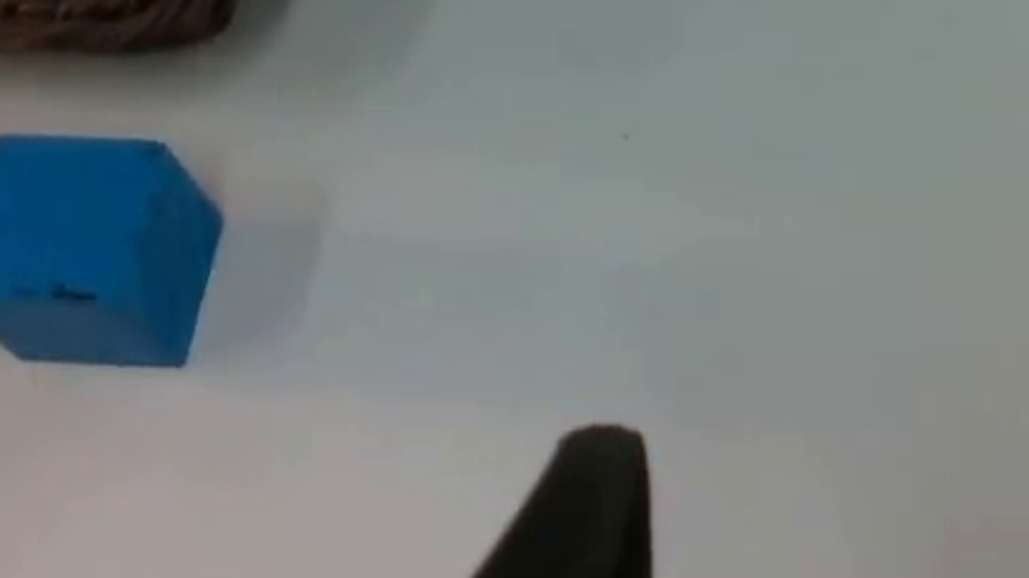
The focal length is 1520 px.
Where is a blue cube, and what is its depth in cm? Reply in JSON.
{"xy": [86, 238], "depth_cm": 40.7}
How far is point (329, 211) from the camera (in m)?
0.46
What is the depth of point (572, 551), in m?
0.09
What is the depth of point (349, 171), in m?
0.47
